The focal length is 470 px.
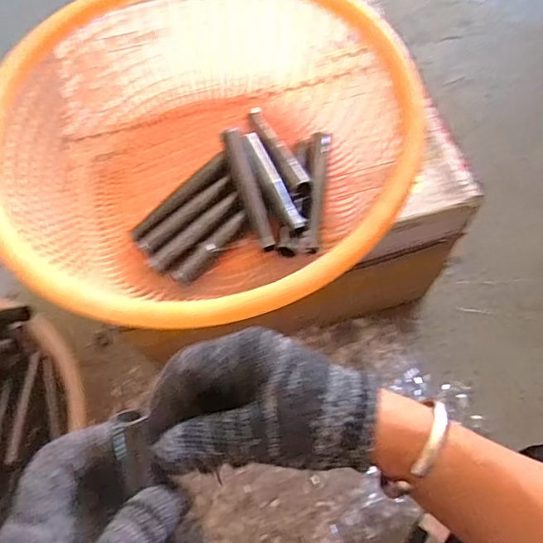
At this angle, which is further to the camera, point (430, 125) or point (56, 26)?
point (430, 125)

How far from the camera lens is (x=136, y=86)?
0.57m

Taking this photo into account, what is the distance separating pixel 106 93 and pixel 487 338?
0.65 m

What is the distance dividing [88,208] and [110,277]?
0.321 ft

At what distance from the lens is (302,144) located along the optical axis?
0.54 meters

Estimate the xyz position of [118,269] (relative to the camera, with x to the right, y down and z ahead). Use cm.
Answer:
(-16.1, -0.2, 49.8)

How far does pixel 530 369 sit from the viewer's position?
0.72 metres

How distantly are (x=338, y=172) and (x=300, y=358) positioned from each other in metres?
0.33

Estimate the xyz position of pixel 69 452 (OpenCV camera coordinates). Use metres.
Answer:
(-0.098, 0.088, 0.230)

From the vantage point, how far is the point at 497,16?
3.386ft

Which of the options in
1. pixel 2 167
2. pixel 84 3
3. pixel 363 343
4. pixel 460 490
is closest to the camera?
pixel 460 490

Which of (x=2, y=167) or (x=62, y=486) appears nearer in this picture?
(x=62, y=486)

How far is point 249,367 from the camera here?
25.2cm

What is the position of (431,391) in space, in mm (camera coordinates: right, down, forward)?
(237, 178, 699)

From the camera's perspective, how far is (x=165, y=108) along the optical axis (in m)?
0.60

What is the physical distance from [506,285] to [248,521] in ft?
1.74

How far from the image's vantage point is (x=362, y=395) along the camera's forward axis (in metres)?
0.25

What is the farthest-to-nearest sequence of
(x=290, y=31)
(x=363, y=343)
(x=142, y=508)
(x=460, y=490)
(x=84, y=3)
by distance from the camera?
(x=363, y=343)
(x=290, y=31)
(x=84, y=3)
(x=460, y=490)
(x=142, y=508)

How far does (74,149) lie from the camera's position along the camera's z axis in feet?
1.78

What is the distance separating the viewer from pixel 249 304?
357 mm

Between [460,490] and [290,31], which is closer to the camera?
[460,490]

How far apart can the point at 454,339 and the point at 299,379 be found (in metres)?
0.57

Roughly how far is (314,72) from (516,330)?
50.3 centimetres
